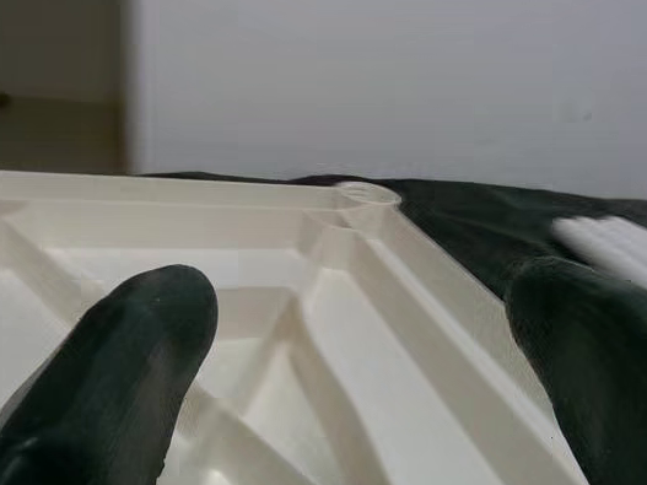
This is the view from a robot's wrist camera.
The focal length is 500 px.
Query: How far off is the point at x=384, y=426 from whoever took this picture?
A) 23.3 cm B) 34.8 cm
Result: A
Query: How far is the point at x=258, y=425 located from the point at x=468, y=402?
A) 10.9 cm B) 3.6 cm C) 6.3 cm
Result: A
Query: Looking at this photo, would you say the point at x=258, y=425 is nearer to the camera than the point at x=585, y=404?
A) Yes B) No
Result: B
Query: How far from the point at x=289, y=405 is the point at x=585, y=404?
A) 17.0 cm B) 9.3 cm
Result: A
Query: What's the distance from my viewpoint to the point at x=391, y=402?
A) 53.7 cm B) 11.6 cm C) 24.9 cm
Result: C
Query: Compute the norm of the vector from the point at x=384, y=426 to the point at x=391, y=402.
Result: 1.8 cm
Query: Would you say the point at x=289, y=405 lies more than 17 cm from where the camera is?
A) Yes B) No
Result: A
